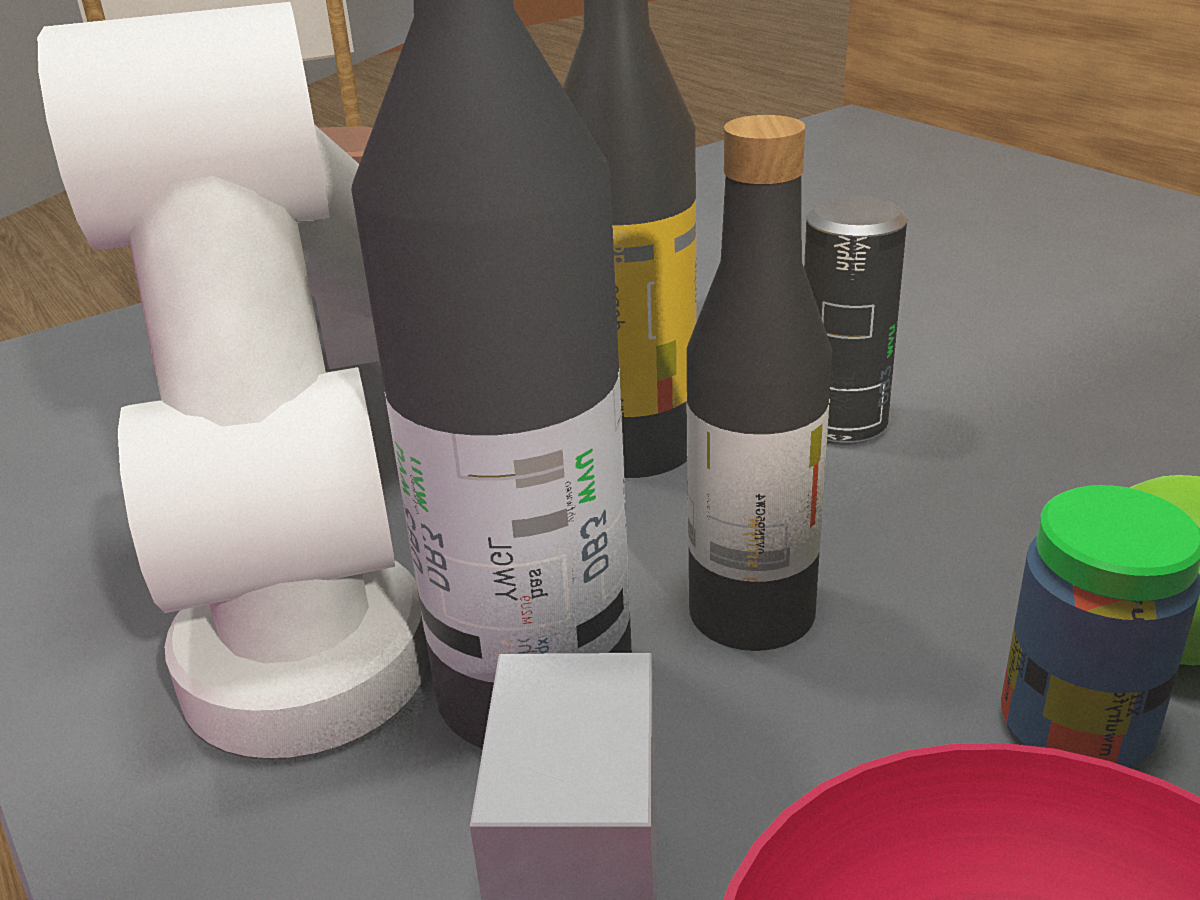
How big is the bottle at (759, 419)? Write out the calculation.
Real span: about 23.5 cm
Endpoints: (759, 115), (759, 650)
Apparent span = 650 - 115 = 535 px
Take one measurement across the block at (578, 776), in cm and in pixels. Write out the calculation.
Real span: about 5.5 cm
Endpoints: (478, 776), (655, 776)
Apparent span = 655 - 478 = 177 px
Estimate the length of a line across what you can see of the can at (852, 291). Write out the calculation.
Real span: about 14.0 cm
Endpoints: (845, 444), (857, 196)
Apparent span = sqrt((857 - 845)^2 + (444 - 196)^2) = 248 px
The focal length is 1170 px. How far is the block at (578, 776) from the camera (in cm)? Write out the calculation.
Distance from the camera = focal length * real span / apparent span = 1170 * 5.5 / 177 = 36.4 cm
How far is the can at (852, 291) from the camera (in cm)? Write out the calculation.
Distance from the camera = focal length * real span / apparent span = 1170 * 14.0 / 248 = 66.0 cm
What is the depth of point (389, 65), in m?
4.832
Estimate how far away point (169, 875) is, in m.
0.440
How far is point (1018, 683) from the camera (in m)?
0.462
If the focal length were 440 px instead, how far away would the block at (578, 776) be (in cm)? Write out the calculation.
Distance from the camera = focal length * real span / apparent span = 440 * 5.5 / 177 = 13.7 cm
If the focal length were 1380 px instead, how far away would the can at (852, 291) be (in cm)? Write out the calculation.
Distance from the camera = focal length * real span / apparent span = 1380 * 14.0 / 248 = 77.9 cm
